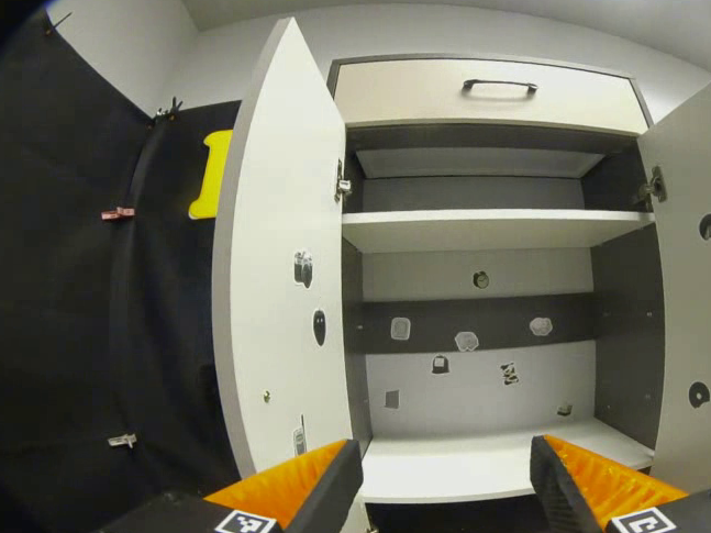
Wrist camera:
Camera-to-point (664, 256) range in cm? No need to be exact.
35 centimetres.
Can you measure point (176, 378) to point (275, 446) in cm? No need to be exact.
81 centimetres.
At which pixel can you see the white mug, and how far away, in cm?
Not in the image.
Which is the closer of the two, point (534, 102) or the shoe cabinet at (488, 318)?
Point (534, 102).
